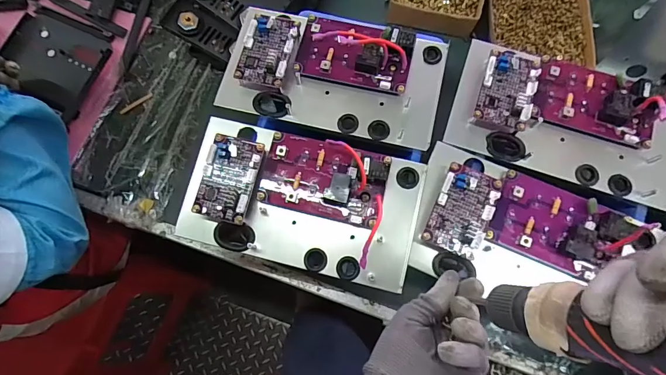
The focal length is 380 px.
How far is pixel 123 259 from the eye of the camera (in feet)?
2.60

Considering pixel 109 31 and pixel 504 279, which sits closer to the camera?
pixel 504 279

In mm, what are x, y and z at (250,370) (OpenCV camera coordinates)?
(-261, 579, 1222)

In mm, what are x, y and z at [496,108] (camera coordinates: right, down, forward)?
(186, -90, 437)

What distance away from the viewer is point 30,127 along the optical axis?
44.3 centimetres

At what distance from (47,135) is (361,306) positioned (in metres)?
0.44

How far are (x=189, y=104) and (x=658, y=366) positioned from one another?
58.8 centimetres

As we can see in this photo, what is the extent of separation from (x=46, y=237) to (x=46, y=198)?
0.05 meters

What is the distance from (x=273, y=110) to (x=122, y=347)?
3.935ft

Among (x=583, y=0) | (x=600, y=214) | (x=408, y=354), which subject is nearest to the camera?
(x=408, y=354)

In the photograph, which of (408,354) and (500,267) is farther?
(500,267)

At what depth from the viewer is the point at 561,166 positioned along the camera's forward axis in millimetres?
447

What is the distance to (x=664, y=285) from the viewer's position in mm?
143

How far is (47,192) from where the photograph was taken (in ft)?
1.49

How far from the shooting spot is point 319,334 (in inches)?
44.47

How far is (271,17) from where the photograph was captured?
47.6cm

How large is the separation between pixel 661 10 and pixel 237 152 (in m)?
0.63

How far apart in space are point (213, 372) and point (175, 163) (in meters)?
0.93

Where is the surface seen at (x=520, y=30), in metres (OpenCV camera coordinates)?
(0.283, -0.236, 0.580)

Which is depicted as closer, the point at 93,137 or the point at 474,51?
the point at 474,51

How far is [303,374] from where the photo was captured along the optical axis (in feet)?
3.59

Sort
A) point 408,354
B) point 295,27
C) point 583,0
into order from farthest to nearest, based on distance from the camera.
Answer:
point 583,0 > point 295,27 > point 408,354

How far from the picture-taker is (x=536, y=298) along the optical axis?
0.23m
